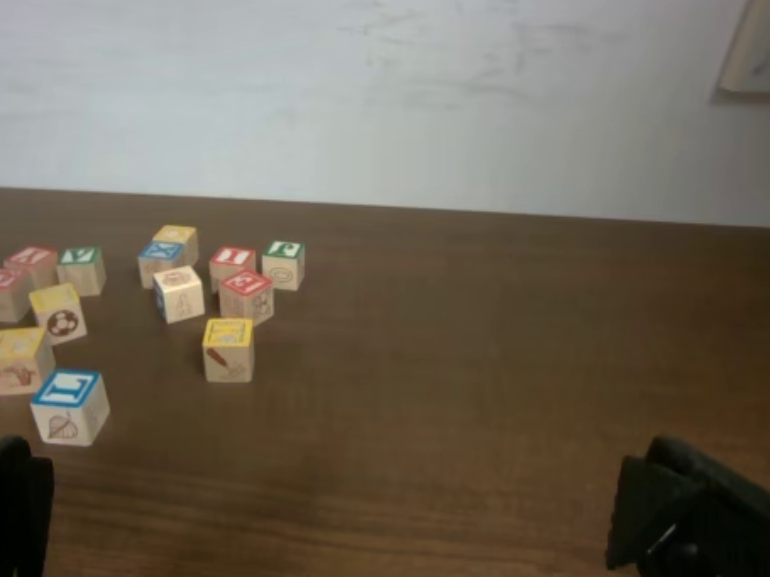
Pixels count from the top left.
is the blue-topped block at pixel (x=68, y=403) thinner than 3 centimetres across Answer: no
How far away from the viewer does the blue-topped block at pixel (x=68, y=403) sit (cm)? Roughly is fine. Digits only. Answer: 30
